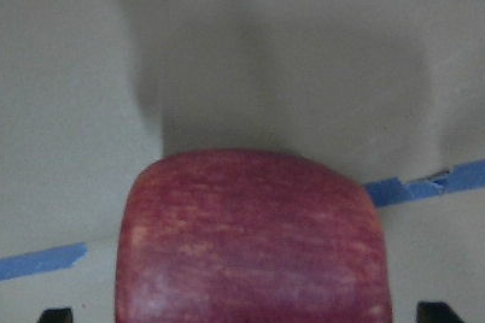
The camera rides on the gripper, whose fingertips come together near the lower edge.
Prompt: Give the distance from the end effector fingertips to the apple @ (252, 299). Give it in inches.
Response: 1.6 in

